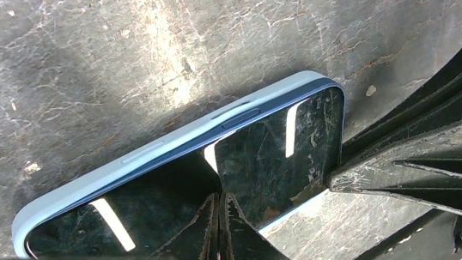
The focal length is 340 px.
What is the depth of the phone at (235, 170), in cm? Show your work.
Real size ≈ 13.4 cm
Endpoints: (65, 254), (342, 118)
Apparent size = sqrt((342 - 65)^2 + (254 - 118)^2) = 309 px
Depth = focal length * real size / apparent size = 340 * 13.4 / 309 = 14.7 cm
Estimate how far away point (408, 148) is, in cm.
15.2
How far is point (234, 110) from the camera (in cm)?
14.2
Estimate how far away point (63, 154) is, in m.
0.125
